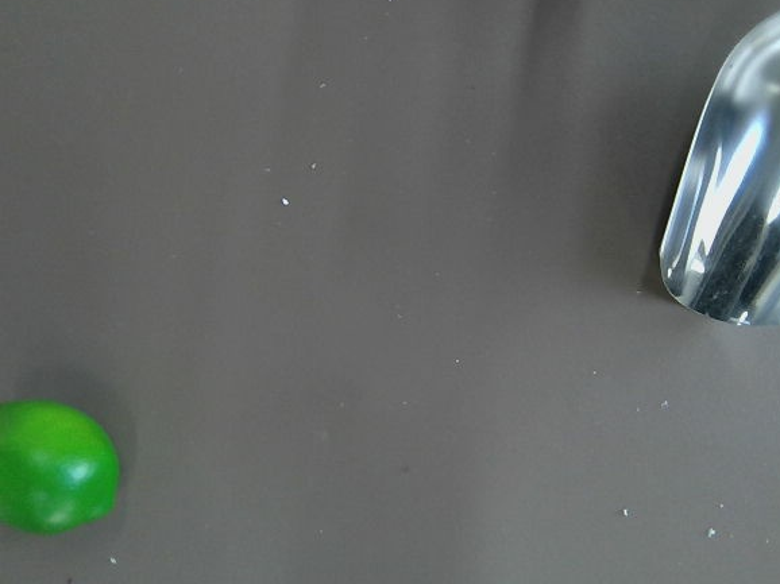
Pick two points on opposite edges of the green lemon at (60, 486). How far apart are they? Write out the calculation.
Real span ~ 5.7 cm
Opposite edges: (60, 403), (60, 532)
Span in pixels = 532 - 403 = 129 px
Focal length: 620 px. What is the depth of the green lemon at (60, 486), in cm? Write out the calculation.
Distance from the camera = focal length * real span / span in pixels = 620 * 5.7 / 129 = 27.4 cm
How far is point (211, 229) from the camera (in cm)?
32.1
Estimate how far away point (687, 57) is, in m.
0.31
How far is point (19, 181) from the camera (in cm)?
33.1
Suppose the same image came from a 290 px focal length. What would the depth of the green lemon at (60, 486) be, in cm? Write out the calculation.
Distance from the camera = focal length * real span / span in pixels = 290 * 5.7 / 129 = 12.8 cm
